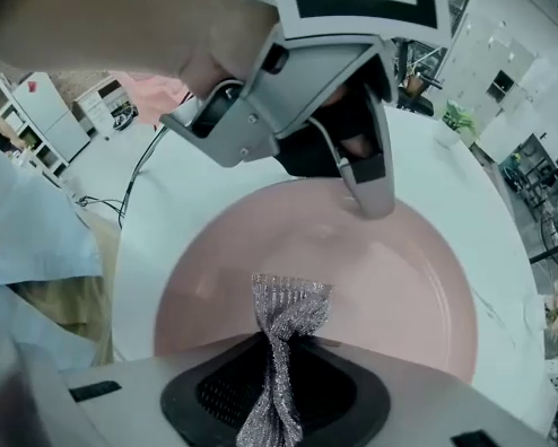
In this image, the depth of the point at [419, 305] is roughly 4.5 inches.
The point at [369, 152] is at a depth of 3.5 inches.
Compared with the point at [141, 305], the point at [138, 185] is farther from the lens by 2.9 inches.
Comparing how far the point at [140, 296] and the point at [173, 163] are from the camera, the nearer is the point at [140, 296].
